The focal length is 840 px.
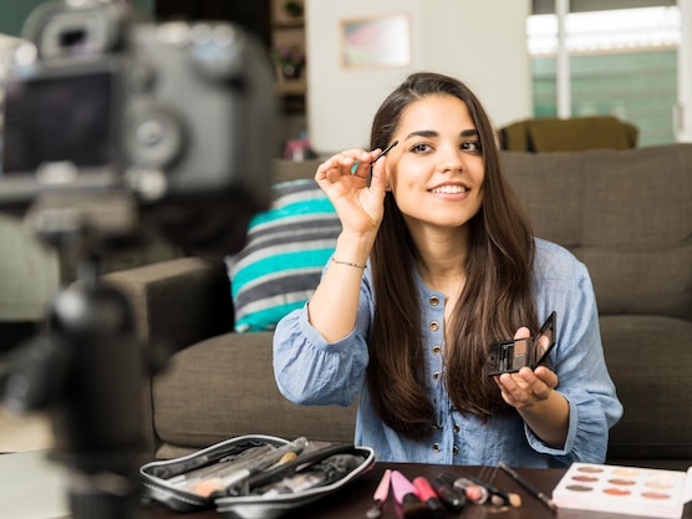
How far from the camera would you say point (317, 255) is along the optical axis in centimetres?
200

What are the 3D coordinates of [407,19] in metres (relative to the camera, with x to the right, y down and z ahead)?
(0.40, -1.57, 5.50)

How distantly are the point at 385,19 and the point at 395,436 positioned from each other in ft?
15.1

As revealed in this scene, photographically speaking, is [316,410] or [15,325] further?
[15,325]

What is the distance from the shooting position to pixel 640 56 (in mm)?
5432

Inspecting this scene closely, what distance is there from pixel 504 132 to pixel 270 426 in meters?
1.39

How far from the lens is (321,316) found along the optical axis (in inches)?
46.5

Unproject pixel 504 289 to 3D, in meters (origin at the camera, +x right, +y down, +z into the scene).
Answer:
(0.24, 0.05, 1.28)

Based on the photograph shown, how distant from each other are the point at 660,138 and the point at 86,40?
18.1 feet

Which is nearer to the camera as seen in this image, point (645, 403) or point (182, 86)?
point (182, 86)

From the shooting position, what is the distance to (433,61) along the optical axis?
5.49 m

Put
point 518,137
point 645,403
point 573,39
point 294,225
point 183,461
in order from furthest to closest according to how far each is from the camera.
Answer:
point 573,39 > point 518,137 > point 294,225 > point 645,403 > point 183,461

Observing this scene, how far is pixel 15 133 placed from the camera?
39 cm

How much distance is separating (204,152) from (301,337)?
0.86 m

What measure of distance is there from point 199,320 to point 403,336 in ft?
2.79

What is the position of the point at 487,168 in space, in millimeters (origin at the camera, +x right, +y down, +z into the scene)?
(213, -137, 1269)

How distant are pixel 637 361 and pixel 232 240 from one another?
1430 mm

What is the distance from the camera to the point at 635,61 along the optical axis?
18.0ft

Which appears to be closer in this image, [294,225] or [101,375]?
[101,375]

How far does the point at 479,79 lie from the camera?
5.32m

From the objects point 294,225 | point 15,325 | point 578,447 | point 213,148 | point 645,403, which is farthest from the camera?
point 15,325

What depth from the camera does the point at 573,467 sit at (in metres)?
0.93

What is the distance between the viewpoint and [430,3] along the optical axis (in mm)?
5430
